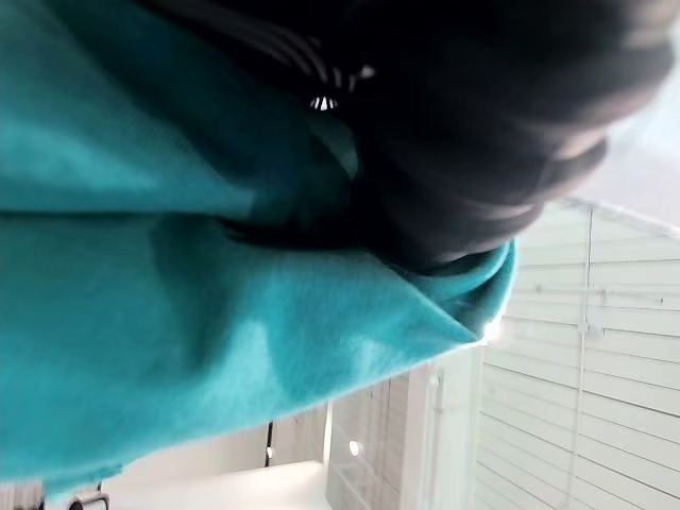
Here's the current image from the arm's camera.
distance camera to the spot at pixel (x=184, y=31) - 8.3 centimetres
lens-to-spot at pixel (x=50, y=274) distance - 7.1 centimetres
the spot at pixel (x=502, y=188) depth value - 8.3 centimetres
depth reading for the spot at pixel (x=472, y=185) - 8.3 centimetres
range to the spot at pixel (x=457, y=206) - 8.5 centimetres
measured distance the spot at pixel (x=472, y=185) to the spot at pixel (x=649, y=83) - 3.6 centimetres
